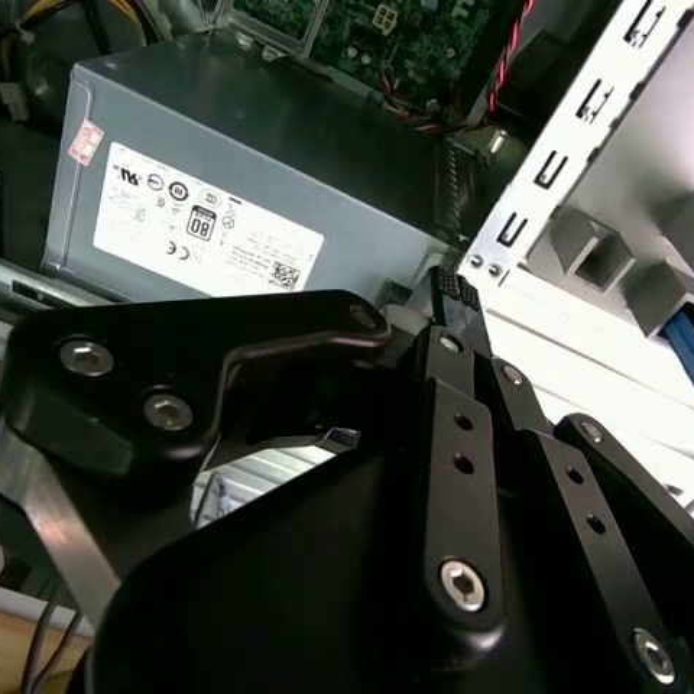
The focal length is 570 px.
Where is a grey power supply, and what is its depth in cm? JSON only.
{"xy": [223, 172], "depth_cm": 19.5}
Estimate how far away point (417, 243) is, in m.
0.205
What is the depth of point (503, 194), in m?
0.178
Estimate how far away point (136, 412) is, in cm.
7.0
